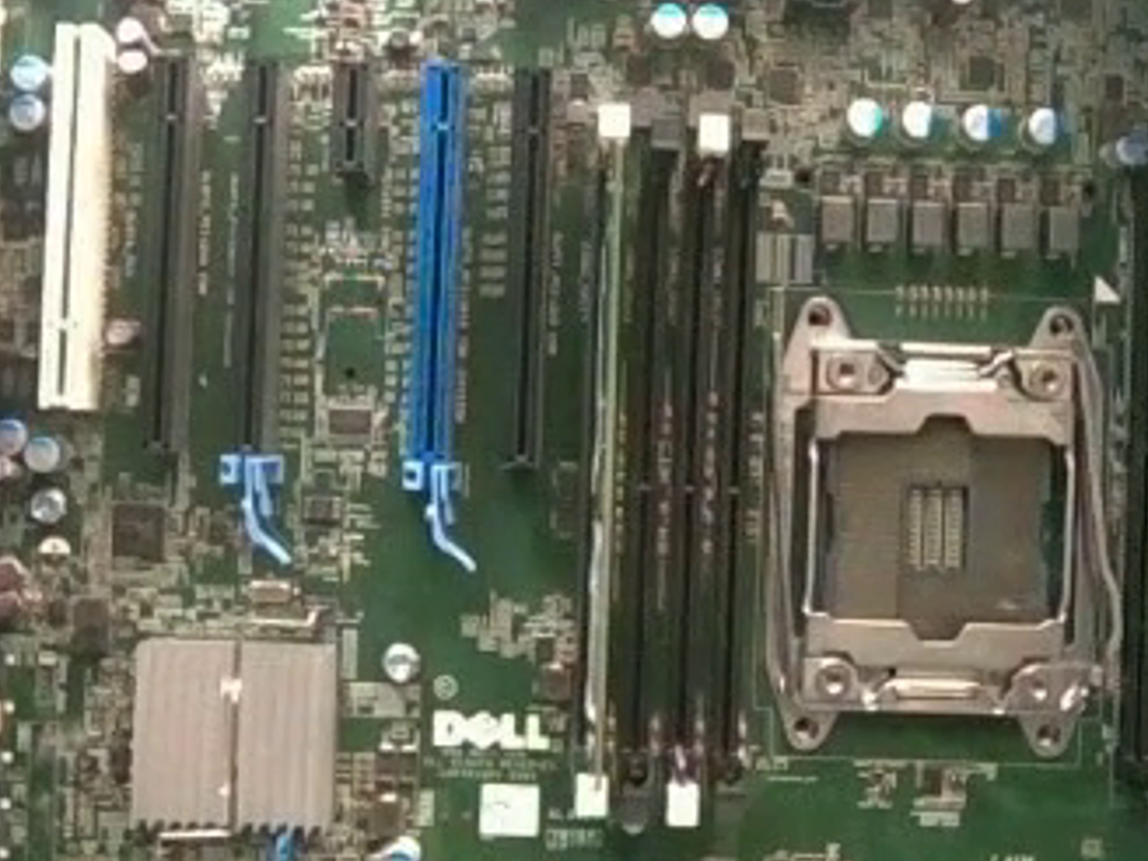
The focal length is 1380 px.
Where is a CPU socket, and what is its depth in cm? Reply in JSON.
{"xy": [922, 453], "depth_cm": 32.0}
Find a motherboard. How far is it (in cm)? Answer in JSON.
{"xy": [656, 390], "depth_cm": 32.0}
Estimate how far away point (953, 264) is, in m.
0.323
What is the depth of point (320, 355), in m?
0.323
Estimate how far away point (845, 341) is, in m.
0.320
